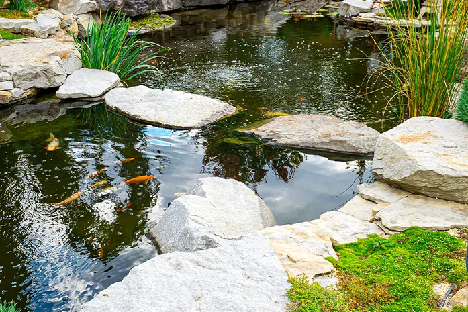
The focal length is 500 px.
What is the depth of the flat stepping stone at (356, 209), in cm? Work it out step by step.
Opposite edges: (343, 205), (374, 217)
True size ~ 27.6 cm
Size in pixels = sqrt((374 - 343)**2 + (217 - 205)**2) = 33 px
Distance from the camera = focal length * true size / size in pixels = 500 * 27.6 / 33 = 418.2 cm
